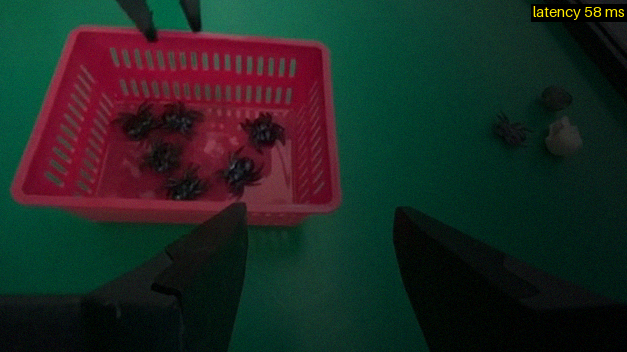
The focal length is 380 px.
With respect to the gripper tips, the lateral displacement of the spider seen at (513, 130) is 6.5 in right.
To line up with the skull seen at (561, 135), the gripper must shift right.
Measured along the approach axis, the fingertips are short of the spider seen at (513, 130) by 7.4 in.
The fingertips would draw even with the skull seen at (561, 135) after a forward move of 6.8 in.
